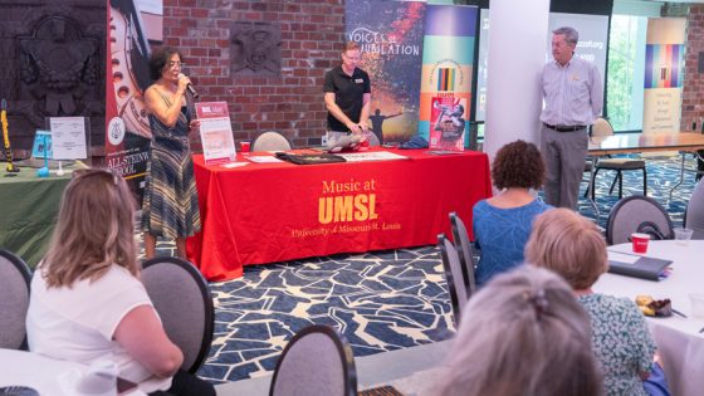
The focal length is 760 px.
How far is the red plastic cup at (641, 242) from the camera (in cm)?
329.9
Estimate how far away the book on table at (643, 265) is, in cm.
300.8
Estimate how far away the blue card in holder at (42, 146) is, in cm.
450.8
